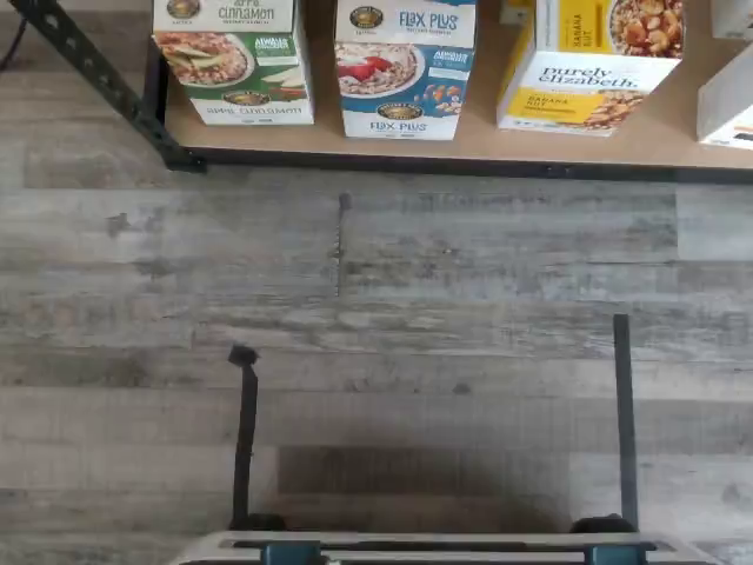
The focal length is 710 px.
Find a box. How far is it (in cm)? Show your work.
Pixel: (404, 52)
Edges: (337, 70), (470, 70)
Span in the image = 470 − 337 = 133 px
True span ≈ 12.3 cm
Depth = focal length × true span / span in the image = 710 × 12.3 / 133 = 65.7 cm
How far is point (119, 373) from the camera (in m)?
0.872
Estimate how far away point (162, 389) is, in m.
0.870
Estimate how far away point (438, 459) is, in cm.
85.6
